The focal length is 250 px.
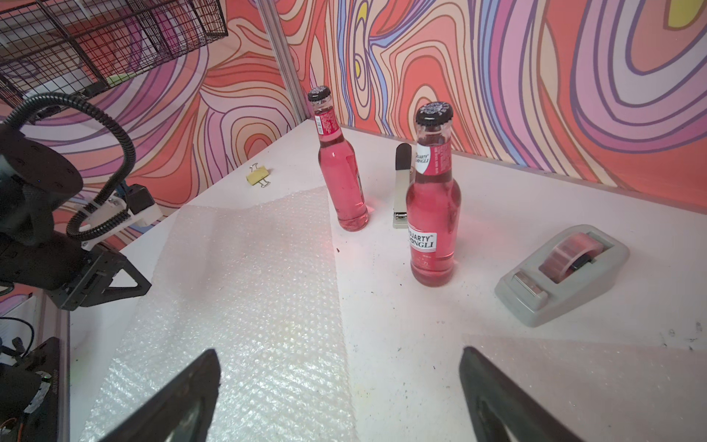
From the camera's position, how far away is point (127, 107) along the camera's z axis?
0.542 meters

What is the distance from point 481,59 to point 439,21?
0.319ft

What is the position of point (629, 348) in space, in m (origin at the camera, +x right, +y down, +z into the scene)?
(0.282, 0.118, 0.243)

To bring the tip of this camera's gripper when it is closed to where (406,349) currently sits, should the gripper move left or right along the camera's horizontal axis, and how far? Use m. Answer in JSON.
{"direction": "right", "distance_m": 0.072}

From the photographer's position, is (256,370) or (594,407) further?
(256,370)

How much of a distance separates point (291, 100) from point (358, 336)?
74.3cm

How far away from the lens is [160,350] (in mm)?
358

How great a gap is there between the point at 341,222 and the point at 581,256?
0.305 metres

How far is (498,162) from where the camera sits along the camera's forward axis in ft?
1.535

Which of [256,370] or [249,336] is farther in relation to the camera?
[249,336]

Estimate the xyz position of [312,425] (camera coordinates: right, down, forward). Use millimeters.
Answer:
(-32, 199, 258)

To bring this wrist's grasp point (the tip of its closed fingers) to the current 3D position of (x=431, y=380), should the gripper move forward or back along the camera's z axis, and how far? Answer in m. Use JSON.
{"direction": "forward", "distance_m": 0.166}

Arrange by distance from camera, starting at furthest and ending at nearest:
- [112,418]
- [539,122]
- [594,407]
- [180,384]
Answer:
[539,122], [112,418], [594,407], [180,384]

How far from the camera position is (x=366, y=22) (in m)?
0.524

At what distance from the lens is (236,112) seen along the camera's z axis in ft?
2.333

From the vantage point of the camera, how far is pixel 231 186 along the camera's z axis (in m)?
0.626

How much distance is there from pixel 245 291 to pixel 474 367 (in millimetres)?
373

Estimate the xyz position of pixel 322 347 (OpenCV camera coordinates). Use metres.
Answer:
(-0.026, 0.147, 0.309)

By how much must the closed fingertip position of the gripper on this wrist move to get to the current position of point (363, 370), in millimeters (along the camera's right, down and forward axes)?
(22, 108, 187)

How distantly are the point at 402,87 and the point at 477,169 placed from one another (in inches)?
9.13

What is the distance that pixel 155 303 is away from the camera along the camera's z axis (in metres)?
0.419

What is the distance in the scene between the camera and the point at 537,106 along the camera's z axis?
0.387m

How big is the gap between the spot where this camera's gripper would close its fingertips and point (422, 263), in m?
0.223

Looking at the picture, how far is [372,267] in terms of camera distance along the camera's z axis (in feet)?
1.220

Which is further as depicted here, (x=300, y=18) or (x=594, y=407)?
(x=300, y=18)

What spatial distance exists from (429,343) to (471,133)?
0.382 meters

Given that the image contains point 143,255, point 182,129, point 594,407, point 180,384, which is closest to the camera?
point 180,384
